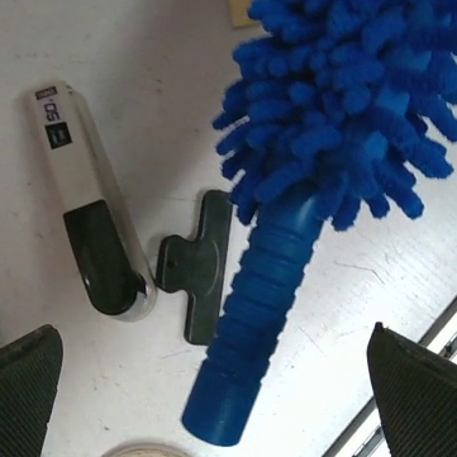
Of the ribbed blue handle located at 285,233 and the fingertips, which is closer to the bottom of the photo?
the fingertips

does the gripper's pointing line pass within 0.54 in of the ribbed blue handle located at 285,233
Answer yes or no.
no

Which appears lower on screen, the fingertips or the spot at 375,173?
the fingertips

